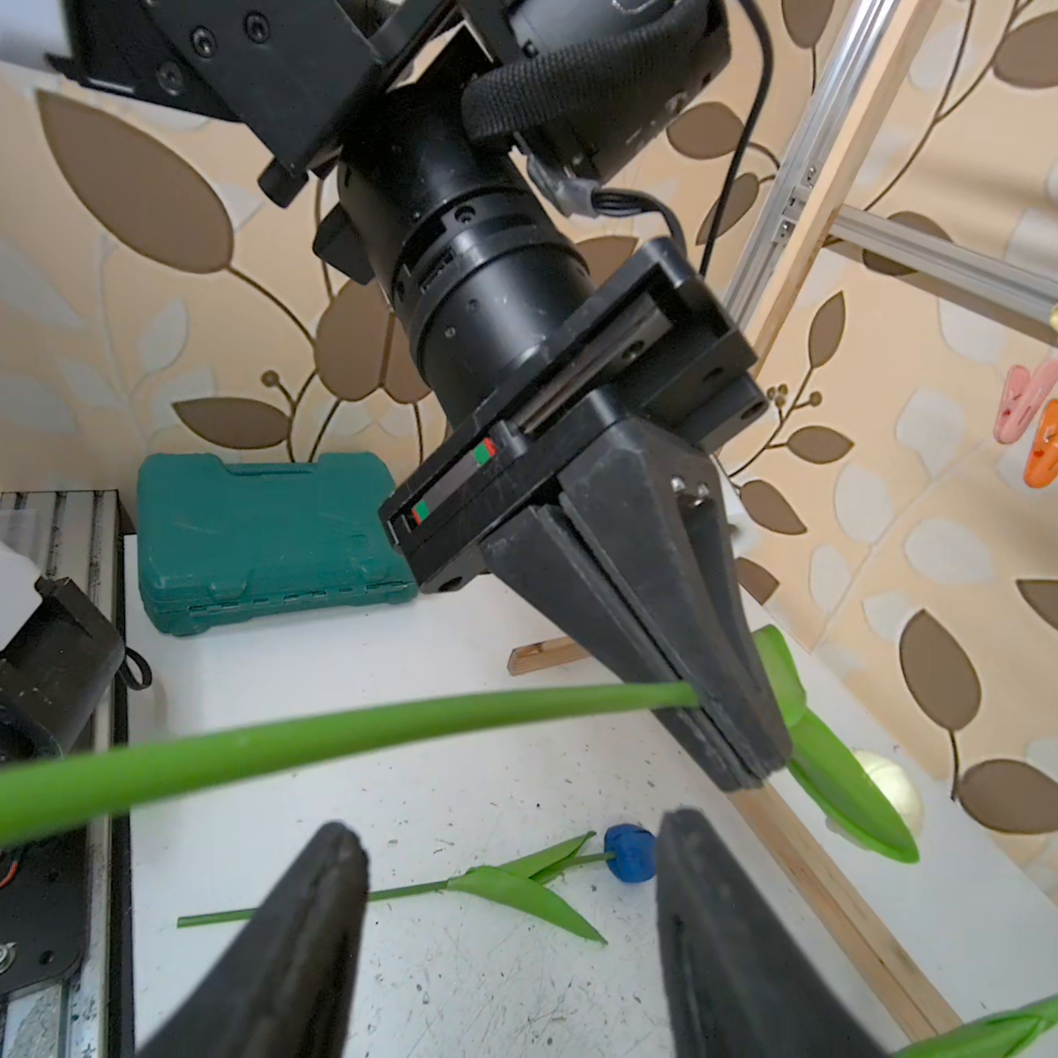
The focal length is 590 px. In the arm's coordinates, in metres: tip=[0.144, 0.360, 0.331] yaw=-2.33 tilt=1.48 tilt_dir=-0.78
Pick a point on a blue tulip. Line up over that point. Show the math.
Blue tulip: at (630, 852)
Spot straight below the gripper: below the image
Gap right in the image ≈ 0.168 m
Gap up in the image ≈ 0.190 m
Image right, in the arm's axes = (cos(yaw), sin(yaw)) = (cos(-2.33), sin(-2.33)) = (-0.688, -0.725)
Image up, in the arm's axes = (-sin(yaw), cos(yaw)) = (0.725, -0.688)
Move = gap right × image right + gap up × image up = 0.168 × (-0.688, -0.725) + 0.190 × (0.725, -0.688) = (0.022, -0.253) m
New position = tip + move = (0.144, 0.360) + (0.022, -0.253) = (0.166, 0.107) m
Distance to move = √(0.022² + (-0.253)²) = 0.254 m
Lined up to begin with (within 0.02 m)? 0.254 ≥ 0.02, so no
